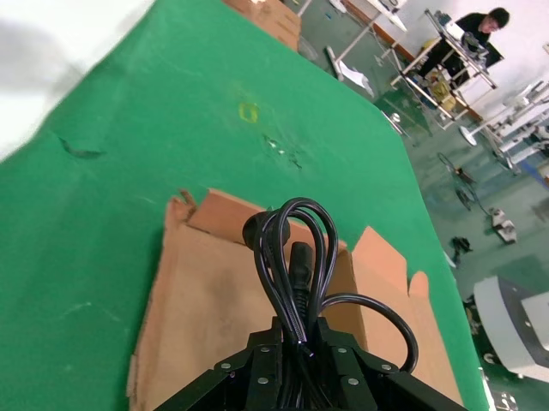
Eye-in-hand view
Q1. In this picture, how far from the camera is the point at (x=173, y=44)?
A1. Estimated at 19.0 in.

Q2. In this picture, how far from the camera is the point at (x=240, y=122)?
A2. Estimated at 18.8 in.

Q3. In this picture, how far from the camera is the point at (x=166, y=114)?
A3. Estimated at 15.7 in.

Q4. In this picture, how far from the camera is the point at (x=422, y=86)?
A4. Estimated at 165.2 in.

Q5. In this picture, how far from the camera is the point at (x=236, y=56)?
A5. Estimated at 22.4 in.

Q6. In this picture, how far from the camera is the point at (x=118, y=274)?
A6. Estimated at 10.7 in.

